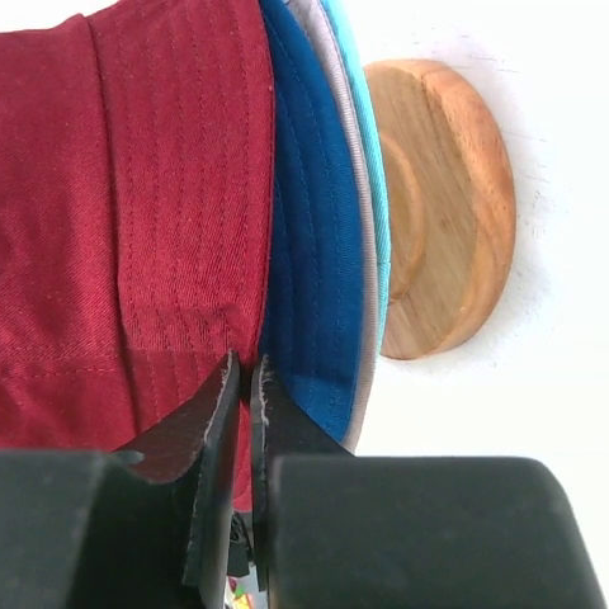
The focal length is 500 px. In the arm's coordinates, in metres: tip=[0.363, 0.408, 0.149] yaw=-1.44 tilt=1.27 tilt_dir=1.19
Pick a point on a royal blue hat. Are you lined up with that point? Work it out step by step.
Royal blue hat: pixel (312, 326)
Going straight down, the gripper lands at: (248, 367)
Error right in the image ≈ 0.013 m
Error up in the image ≈ 0.017 m
Image right, in the arm's axes = (cos(yaw), sin(yaw)) = (cos(-1.44), sin(-1.44)) = (0.130, -0.991)
Image up, in the arm's axes = (-sin(yaw), cos(yaw)) = (0.991, 0.130)
Move = error right × image right + error up × image up = 0.013 × (0.130, -0.991) + 0.017 × (0.991, 0.130) = (0.019, -0.011) m
Goal = tip + move = (0.363, 0.408) + (0.019, -0.011) = (0.382, 0.397) m
Length of the move = √(0.019² + (-0.011)²) = 0.022 m
Lined up (within 0.02 m)? 0.022 ≥ 0.02, so no
